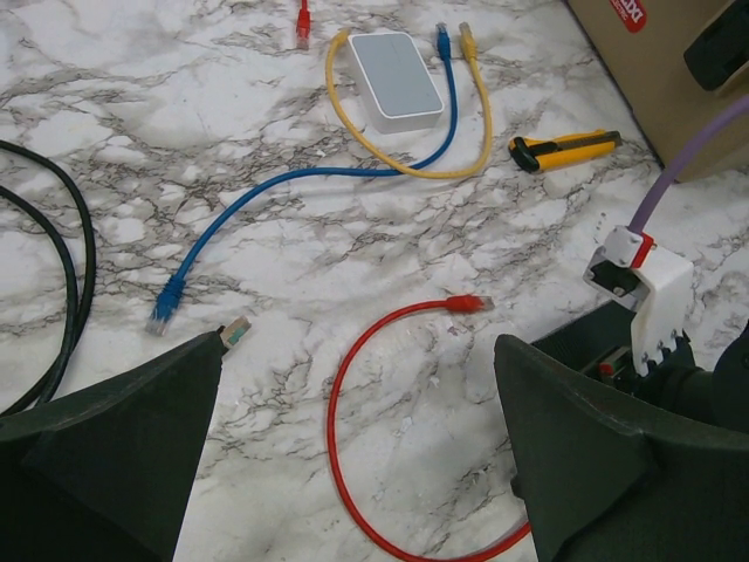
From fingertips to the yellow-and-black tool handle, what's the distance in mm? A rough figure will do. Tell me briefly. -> The separation between the fingertips and the yellow-and-black tool handle measures 414 millimeters.
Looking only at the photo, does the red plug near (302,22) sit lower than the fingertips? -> No.
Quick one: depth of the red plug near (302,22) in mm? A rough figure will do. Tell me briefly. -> The distance from the camera to the red plug near (302,22) is 455 millimeters.
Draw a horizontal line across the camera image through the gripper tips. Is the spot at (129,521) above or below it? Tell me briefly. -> The spot at (129,521) appears below the gripper tips in the camera image.
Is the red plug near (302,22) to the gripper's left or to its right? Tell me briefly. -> For alignment with the red plug near (302,22), the direction of travel is left.
